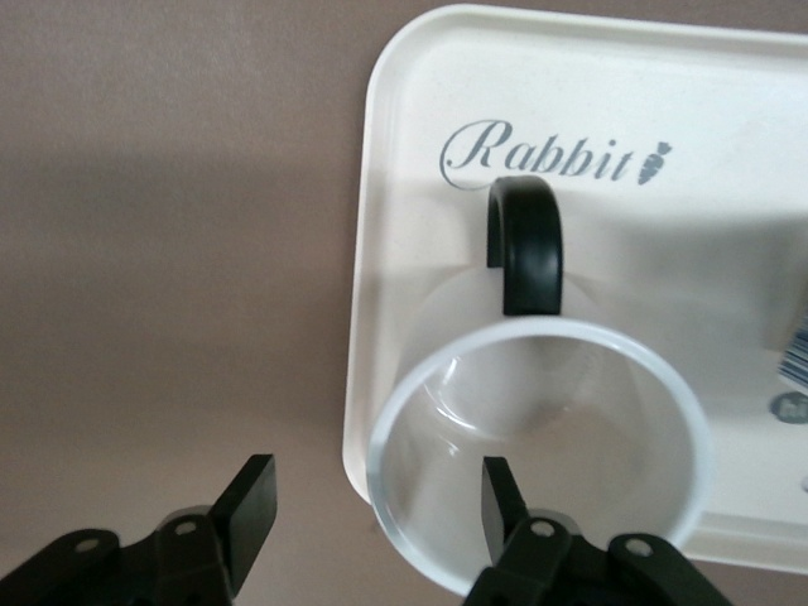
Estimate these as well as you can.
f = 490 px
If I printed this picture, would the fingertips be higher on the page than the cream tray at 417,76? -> no
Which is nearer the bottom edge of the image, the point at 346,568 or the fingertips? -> the point at 346,568
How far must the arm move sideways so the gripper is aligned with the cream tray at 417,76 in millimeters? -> right by 14mm
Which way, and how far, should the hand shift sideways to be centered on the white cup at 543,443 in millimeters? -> right by 70mm
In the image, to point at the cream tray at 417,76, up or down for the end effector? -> up
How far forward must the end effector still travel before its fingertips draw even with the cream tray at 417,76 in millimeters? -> around 33mm
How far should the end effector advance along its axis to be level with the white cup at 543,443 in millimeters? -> around 52mm
